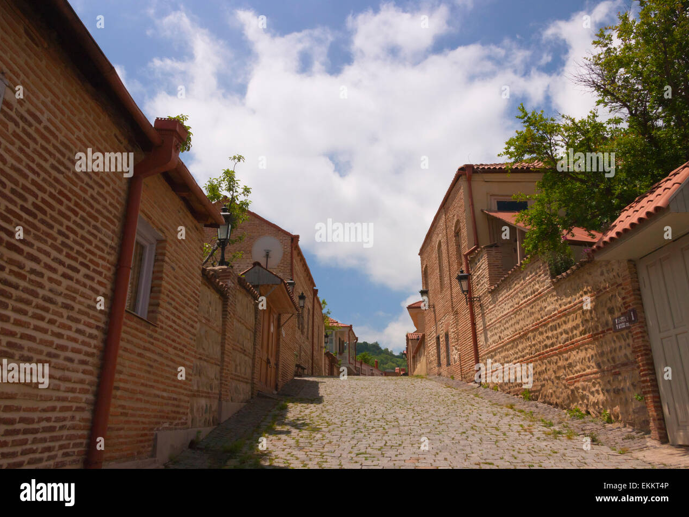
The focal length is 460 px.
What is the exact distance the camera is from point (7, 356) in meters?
3.27

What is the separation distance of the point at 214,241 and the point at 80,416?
10.1 m

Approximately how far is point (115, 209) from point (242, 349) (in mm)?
6147

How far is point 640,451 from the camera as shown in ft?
20.9

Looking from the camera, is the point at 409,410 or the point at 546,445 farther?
the point at 409,410

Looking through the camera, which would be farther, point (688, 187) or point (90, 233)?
point (688, 187)

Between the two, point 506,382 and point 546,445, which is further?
point 506,382

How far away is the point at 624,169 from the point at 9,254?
905 cm

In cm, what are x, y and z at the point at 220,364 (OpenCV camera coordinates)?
(-234, 200, 874)

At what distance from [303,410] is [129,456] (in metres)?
6.03

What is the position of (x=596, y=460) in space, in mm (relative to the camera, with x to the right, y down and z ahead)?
(3395, 2715, 6236)

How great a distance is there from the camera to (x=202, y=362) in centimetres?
771

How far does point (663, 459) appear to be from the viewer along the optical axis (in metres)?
5.84

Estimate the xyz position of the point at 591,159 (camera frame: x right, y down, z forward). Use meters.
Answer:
(4.66, -1.87, 8.74)

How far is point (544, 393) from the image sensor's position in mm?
10237

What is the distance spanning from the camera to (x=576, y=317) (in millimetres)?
8901

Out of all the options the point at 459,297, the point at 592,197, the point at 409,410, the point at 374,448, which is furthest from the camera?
the point at 459,297

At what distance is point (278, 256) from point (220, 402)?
1101 cm

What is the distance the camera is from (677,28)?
8.02 m

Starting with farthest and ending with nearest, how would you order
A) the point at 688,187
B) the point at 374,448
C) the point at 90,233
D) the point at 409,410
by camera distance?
the point at 409,410
the point at 374,448
the point at 688,187
the point at 90,233

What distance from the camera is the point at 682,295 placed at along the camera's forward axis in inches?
240

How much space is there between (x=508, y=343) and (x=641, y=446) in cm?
609

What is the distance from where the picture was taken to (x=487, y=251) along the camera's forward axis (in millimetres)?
14698
